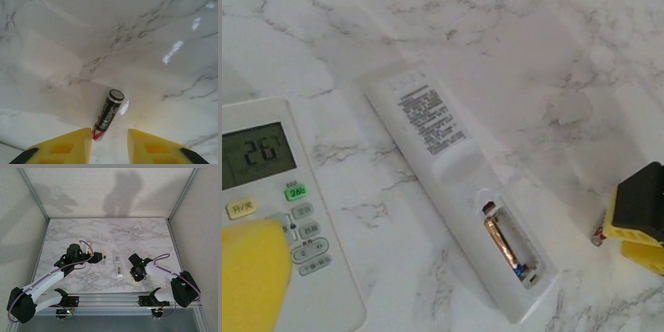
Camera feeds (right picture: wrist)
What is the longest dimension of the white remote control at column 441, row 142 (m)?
0.180 meters
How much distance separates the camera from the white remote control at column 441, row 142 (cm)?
30.1 centimeters
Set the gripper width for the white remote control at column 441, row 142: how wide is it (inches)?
1.9 inches
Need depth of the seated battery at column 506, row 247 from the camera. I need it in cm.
30.1 centimeters
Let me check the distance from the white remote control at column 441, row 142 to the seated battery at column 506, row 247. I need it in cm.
8.0 centimeters
